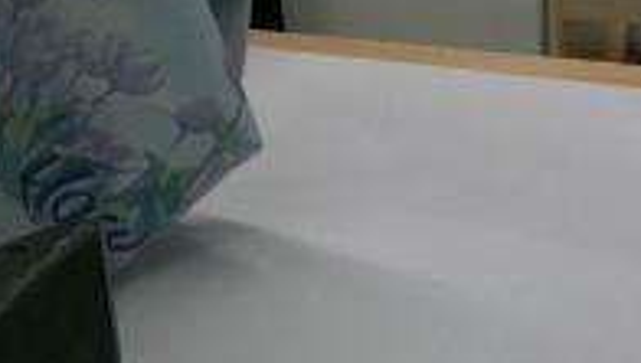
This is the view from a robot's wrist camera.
Query: What's the camera depth reading for the spot at pixel (73, 122)? Reply in plain English.
Result: The depth is 28.1 centimetres.
Query: For this image, determine the depth of the garment at (11, 50). Reply in plain English.
Result: It's about 26.1 centimetres away.
Query: closer to camera: the spot at pixel (521, 8) or the spot at pixel (469, 341)? Reply in plain English.
Result: The spot at pixel (469, 341), by the look of it.
Query: Which one is closer up, the spot at pixel (338, 276) or the spot at pixel (112, 31)? Reply in plain English.
Result: The spot at pixel (112, 31) is closer to the camera.
